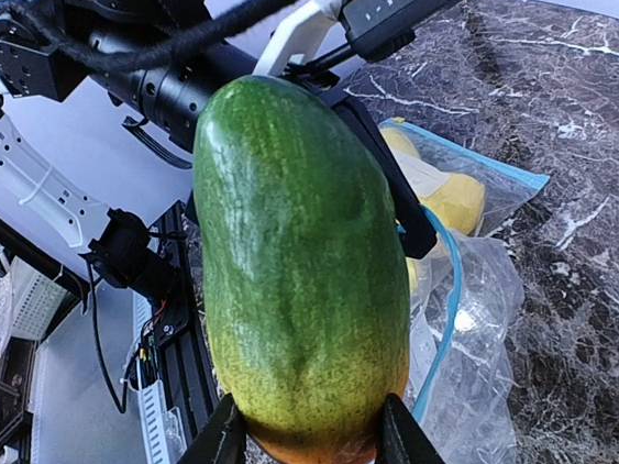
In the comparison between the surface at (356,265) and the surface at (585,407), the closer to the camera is the surface at (356,265).
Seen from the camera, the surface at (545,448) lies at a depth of 19 cm.
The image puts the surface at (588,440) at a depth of 17 cm.
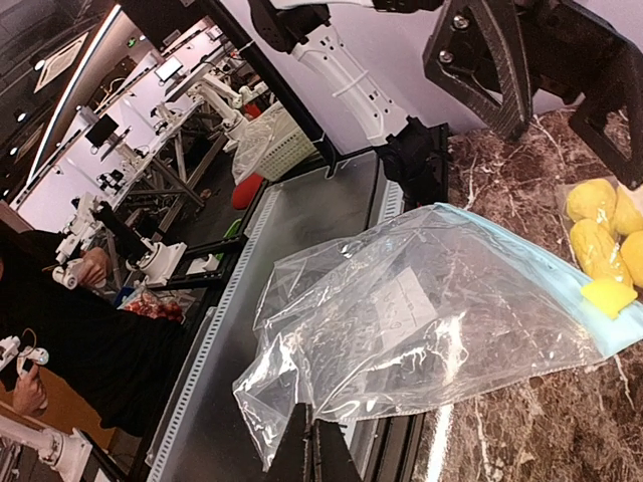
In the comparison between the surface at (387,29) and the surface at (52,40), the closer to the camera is the surface at (387,29).
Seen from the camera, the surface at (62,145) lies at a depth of 286 cm.
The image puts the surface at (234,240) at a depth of 85 cm.
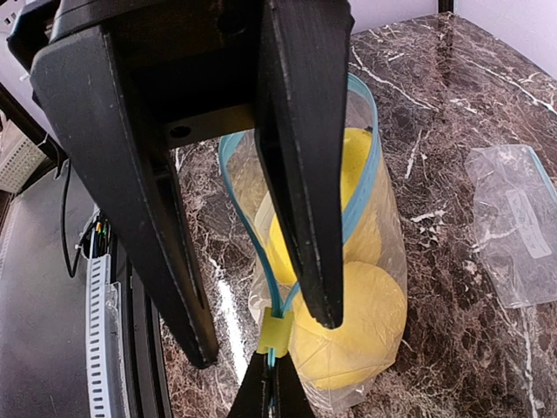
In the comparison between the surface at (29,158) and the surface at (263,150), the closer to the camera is the surface at (263,150).
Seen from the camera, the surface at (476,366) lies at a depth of 19 cm.
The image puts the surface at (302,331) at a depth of 15 cm.
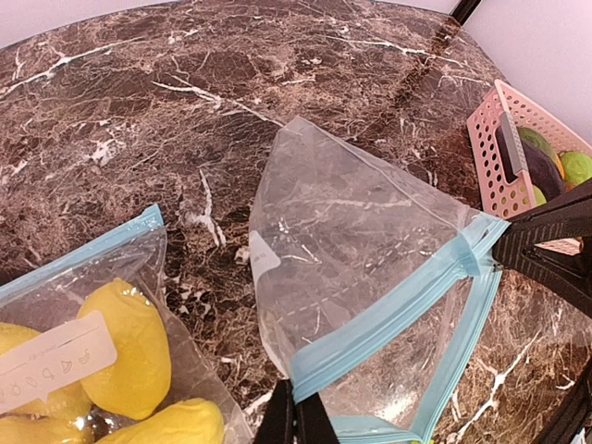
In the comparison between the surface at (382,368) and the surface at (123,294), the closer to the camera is the surface at (123,294).
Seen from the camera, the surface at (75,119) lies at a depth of 25 cm.
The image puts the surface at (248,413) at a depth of 20 cm.
